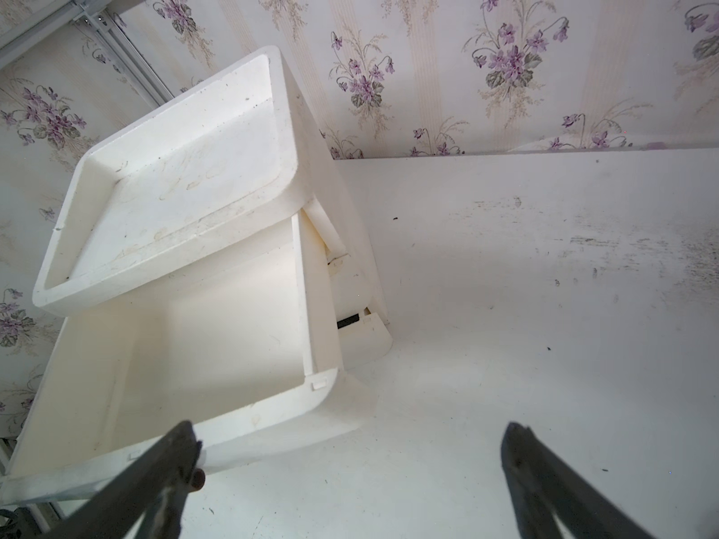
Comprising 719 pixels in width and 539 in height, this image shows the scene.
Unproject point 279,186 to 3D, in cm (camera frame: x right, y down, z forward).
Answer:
(-5.6, -5.4, 20.8)

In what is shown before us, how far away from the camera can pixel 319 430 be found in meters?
0.185

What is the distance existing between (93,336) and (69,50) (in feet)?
2.145

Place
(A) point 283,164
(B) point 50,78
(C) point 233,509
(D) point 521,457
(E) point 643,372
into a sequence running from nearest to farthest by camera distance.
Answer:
(D) point 521,457, (A) point 283,164, (E) point 643,372, (C) point 233,509, (B) point 50,78

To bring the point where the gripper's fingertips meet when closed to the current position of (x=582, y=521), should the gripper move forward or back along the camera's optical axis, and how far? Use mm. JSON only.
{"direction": "back", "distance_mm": 32}

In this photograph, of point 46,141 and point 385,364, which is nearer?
point 385,364

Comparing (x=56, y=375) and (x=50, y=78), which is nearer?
(x=56, y=375)

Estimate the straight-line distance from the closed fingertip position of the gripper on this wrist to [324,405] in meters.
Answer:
0.069

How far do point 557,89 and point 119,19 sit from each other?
847 millimetres

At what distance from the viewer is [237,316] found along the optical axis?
10.89 inches

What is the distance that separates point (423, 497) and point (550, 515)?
0.897 feet

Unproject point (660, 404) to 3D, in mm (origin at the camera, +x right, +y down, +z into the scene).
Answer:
(269, 112, 285)

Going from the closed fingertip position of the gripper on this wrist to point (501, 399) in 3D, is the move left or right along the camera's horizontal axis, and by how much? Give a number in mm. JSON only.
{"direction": "right", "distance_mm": 152}

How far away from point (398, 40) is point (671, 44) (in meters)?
0.339

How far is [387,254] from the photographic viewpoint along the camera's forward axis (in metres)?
0.475

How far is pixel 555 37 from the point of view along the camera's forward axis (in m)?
0.417

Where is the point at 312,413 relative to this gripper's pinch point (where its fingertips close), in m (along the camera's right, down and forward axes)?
(-0.021, 0.022, 0.065)

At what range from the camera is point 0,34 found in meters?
0.492

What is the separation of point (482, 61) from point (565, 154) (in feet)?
0.590

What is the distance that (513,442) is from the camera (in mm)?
89

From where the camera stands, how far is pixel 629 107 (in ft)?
1.449

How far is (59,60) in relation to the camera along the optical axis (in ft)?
1.866

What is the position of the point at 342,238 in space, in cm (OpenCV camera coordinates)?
(-1.6, -2.7, 27.9)

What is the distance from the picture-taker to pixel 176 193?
0.914 ft

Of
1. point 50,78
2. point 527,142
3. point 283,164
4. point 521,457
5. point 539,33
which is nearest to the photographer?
point 521,457

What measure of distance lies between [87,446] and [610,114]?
0.719 meters
